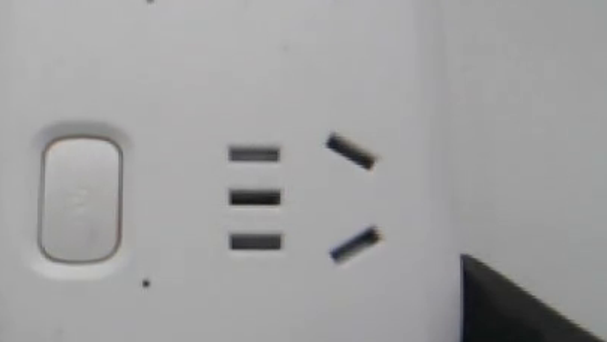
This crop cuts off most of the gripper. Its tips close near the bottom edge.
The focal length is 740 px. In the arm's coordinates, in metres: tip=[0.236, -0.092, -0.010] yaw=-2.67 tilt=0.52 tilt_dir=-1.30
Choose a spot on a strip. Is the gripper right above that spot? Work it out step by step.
Strip: pixel (209, 114)
Where the gripper would land: (215, 339)
Gap right in the picture ~ -0.005 m
Gap up in the picture ~ 0.033 m
Picture right, in the arm's axes = (cos(yaw), sin(yaw)) = (cos(-2.67), sin(-2.67)) = (-0.891, -0.454)
Picture up, in the arm's axes = (-sin(yaw), cos(yaw)) = (0.454, -0.891)
Move = gap right * picture right + gap up * picture up = -0.005 * (-0.891, -0.454) + 0.033 * (0.454, -0.891) = (0.019, -0.027) m
Goal = tip + move = (0.236, -0.092) + (0.019, -0.027) = (0.255, -0.119) m
Length of the move = sqrt(0.019**2 + (-0.027)**2) = 0.033 m
Lined up (within 0.02 m)? 0.033 >= 0.02, so no
